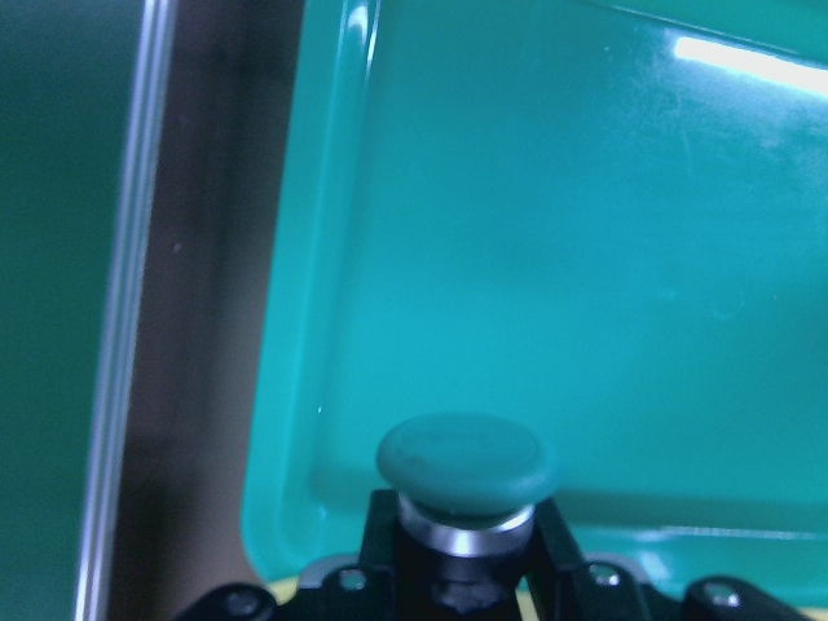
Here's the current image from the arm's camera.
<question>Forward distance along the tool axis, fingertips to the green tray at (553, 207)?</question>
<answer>7.4 centimeters</answer>
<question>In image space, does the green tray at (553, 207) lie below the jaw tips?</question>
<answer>no</answer>
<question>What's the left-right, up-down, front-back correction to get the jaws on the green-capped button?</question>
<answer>left: 0.2 centimeters, up: 2.6 centimeters, back: 2.1 centimeters</answer>
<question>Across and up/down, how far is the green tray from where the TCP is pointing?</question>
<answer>right: 3.9 centimeters, up: 9.1 centimeters</answer>
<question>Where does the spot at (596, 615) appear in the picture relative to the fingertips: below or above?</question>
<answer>below</answer>
